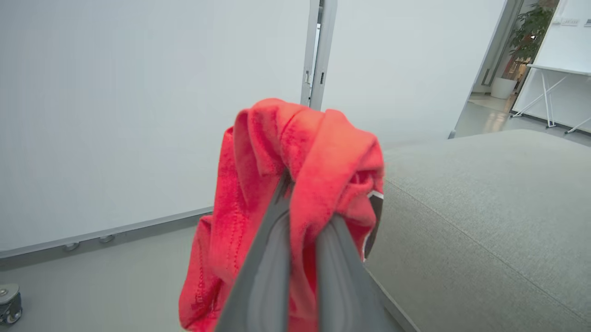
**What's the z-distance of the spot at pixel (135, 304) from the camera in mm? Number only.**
497

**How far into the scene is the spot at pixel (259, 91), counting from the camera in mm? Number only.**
625

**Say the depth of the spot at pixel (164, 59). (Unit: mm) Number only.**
485

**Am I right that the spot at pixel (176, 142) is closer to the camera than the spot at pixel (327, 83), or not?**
yep

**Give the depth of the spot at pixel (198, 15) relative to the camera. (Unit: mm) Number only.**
479

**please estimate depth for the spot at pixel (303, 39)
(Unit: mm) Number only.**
625

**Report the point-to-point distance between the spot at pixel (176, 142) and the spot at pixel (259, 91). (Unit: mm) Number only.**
257

